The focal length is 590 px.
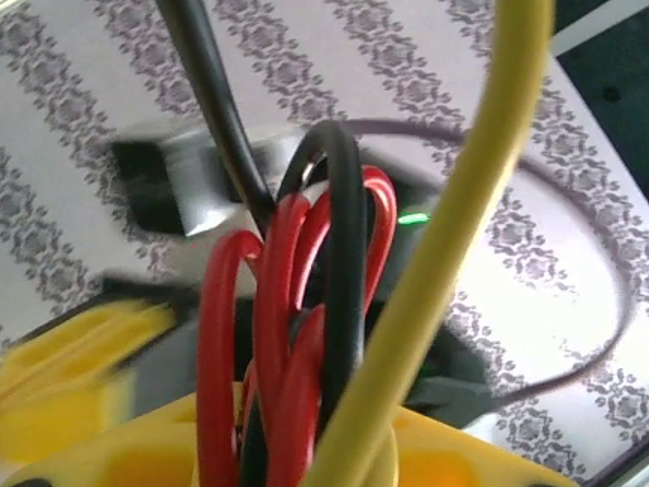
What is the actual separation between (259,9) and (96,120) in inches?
10.40

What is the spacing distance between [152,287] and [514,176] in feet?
2.322

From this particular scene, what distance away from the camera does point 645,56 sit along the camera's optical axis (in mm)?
3019

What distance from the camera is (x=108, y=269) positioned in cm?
76.4

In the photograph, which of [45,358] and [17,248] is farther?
[17,248]

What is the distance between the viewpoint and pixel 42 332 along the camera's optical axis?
0.197m

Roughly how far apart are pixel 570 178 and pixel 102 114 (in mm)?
649

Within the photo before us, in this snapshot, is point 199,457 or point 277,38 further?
point 277,38

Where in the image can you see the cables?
(293, 290)

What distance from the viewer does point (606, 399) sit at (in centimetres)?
87.6

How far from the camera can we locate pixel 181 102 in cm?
76.9

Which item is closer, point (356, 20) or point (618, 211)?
point (356, 20)

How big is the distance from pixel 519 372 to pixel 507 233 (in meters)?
0.193

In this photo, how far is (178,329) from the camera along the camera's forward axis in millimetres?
188

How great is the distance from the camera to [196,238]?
0.218m

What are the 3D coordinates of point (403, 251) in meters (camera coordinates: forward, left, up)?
(0.268, -0.035, -0.003)

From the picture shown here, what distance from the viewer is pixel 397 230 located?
268 mm

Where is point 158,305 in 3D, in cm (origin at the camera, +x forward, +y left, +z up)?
(20.9, 5.9, -2.2)
